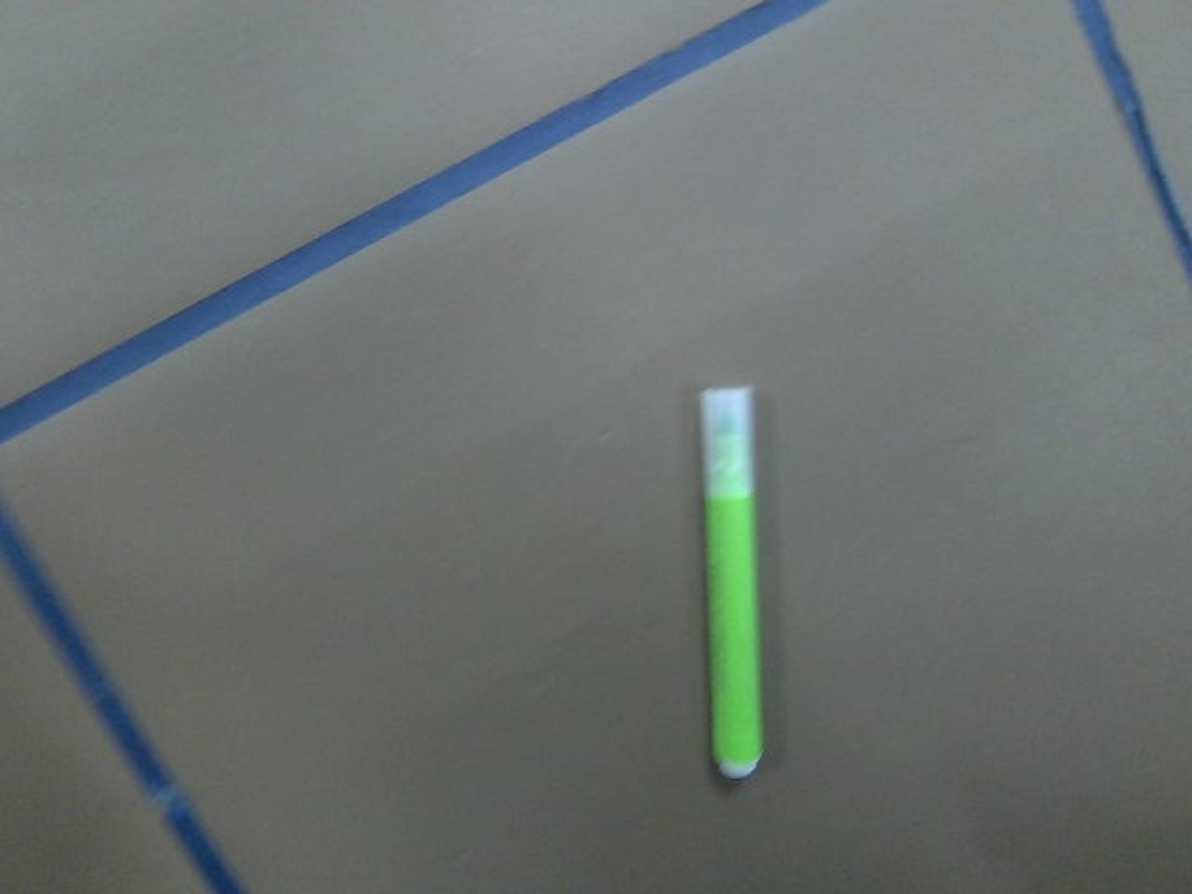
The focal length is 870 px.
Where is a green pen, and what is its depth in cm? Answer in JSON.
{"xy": [727, 408], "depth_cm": 28.4}
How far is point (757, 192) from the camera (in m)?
0.278
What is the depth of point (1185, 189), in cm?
28.9
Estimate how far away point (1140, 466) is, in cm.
29.8
